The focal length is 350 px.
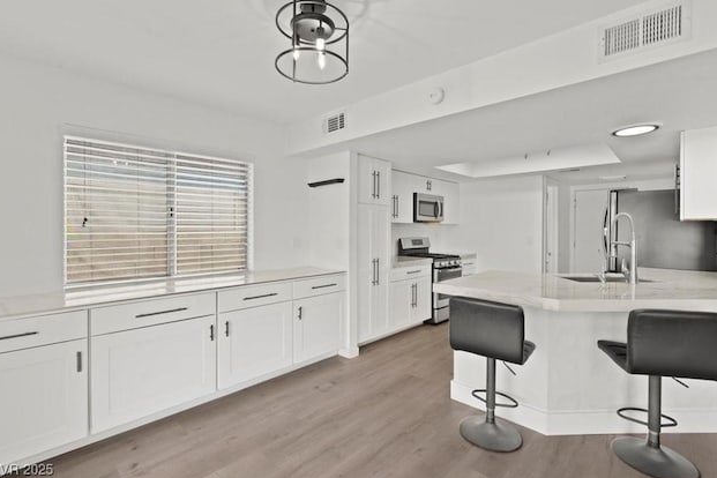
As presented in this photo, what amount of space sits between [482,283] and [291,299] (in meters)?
1.70

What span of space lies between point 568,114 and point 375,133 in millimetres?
1423

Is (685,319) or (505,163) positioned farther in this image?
(505,163)

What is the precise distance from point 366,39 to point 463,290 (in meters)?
1.73

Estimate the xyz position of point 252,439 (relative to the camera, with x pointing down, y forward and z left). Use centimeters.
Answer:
(131, 232, 69)

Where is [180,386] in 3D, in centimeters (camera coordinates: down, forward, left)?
(107, 257, 129)

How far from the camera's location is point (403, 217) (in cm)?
505

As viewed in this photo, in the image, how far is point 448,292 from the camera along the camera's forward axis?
2557 mm

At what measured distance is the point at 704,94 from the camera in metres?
2.08

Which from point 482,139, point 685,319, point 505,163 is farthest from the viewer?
point 505,163

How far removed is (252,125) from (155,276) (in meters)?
1.74

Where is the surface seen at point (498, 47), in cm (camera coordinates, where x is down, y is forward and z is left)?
(-116, 213, -85)

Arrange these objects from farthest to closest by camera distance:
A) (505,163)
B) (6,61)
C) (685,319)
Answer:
(505,163) > (6,61) > (685,319)

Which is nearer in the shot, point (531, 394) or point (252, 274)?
point (531, 394)

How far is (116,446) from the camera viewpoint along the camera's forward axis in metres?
2.25

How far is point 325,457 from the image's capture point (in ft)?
7.00

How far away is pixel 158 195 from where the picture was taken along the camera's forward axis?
10.2ft

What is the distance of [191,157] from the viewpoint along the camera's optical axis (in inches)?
131

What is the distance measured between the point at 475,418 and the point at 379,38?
2.59 meters

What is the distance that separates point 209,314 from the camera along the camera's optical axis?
8.92 feet

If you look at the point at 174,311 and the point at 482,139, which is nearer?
the point at 174,311

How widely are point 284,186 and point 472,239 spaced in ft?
12.1

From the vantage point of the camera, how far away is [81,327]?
2131mm
